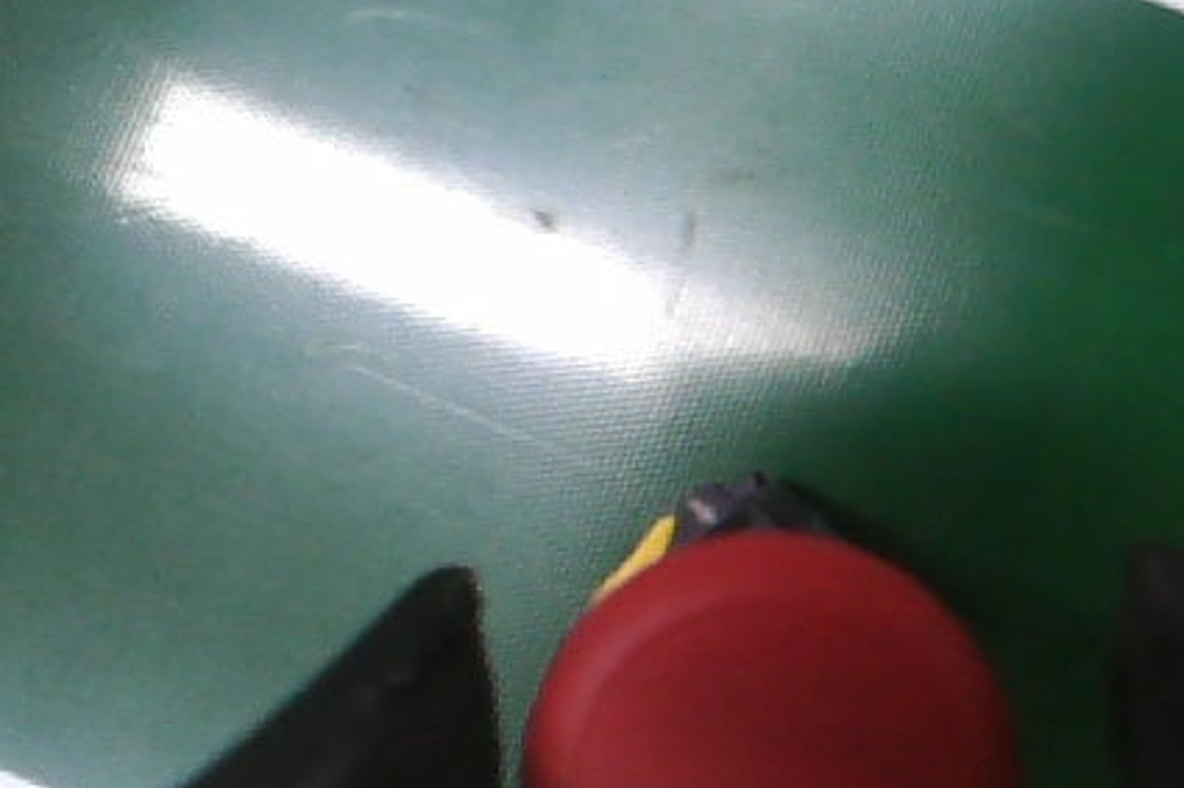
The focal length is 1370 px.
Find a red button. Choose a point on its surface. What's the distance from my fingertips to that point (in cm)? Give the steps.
Where the fingertips would meet: pixel (829, 666), depth: about 11.7 cm
Red button: pixel (775, 767), depth: about 9.9 cm
Forward = object depth - fingertip depth = 9.9 - 11.7 = -1.8 cm
Right of the fingertips: about -0.4 cm
Down from the fingertips: about 0.2 cm
Distance = sqrt(forward^2 + right^2 + down^2) = sqrt((-1.8)^2 + (-0.4)^2 + 0.2^2) = 1.9 cm
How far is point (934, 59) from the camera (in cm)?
18.1
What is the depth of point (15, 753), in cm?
17.3
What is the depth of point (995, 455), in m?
0.177
